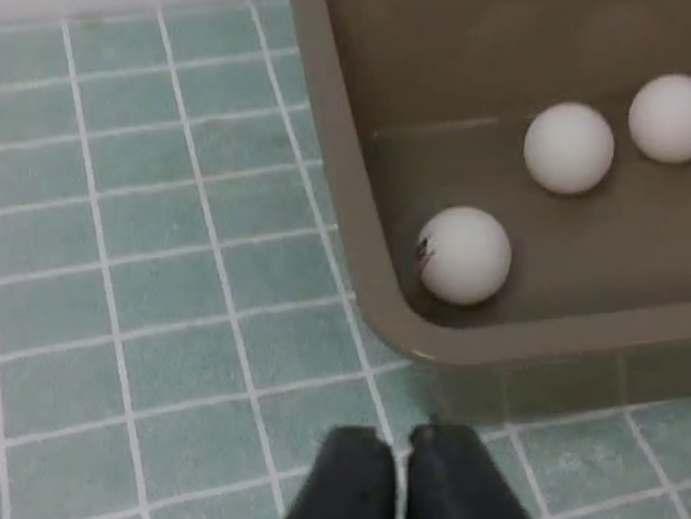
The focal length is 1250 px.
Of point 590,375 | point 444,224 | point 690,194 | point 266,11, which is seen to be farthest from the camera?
point 266,11

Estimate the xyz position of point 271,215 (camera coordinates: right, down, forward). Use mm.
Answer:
(-33, -20, 556)

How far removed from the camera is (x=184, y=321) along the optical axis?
516 millimetres

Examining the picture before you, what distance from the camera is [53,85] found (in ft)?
1.98

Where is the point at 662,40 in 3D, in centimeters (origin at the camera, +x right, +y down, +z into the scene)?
(15.5, -10.7, 60.2)

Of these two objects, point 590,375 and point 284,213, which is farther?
point 284,213

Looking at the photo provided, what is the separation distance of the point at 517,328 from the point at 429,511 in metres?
0.31

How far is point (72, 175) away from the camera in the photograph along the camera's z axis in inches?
22.28

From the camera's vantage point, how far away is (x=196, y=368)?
1.642ft

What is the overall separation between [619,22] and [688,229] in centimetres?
10.7

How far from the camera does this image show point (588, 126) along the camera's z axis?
56.0cm

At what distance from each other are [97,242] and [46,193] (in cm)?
3.9

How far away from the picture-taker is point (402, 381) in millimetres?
501

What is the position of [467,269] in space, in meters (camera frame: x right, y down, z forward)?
(0.049, 0.004, 0.503)

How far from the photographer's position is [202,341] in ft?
1.67

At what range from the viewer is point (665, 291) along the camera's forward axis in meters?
0.54

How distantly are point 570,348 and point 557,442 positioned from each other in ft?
0.30

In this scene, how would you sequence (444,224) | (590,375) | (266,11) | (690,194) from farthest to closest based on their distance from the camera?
(266,11)
(690,194)
(444,224)
(590,375)

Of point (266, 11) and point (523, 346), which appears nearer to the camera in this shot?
point (523, 346)

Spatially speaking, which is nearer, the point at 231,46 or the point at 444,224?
the point at 444,224

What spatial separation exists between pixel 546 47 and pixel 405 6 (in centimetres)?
7.8

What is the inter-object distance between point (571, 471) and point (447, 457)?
382 mm

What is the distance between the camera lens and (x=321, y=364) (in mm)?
504
